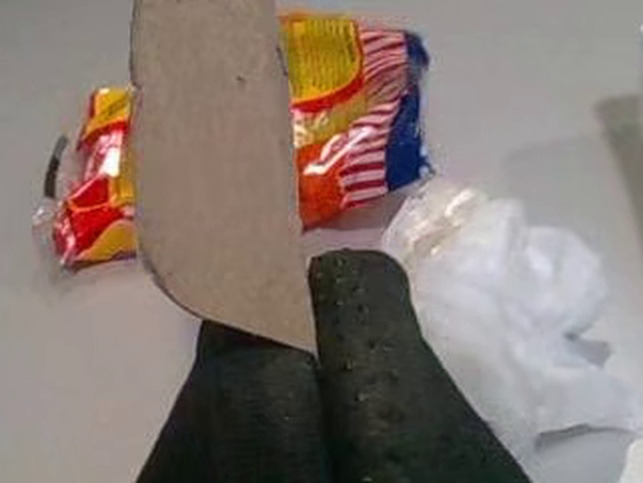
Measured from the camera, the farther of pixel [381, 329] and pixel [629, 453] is pixel [629, 453].
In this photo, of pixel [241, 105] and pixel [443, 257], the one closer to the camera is pixel [241, 105].
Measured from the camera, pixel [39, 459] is 193 mm away.
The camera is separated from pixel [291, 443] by 65 mm.
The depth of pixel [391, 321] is 78 mm.
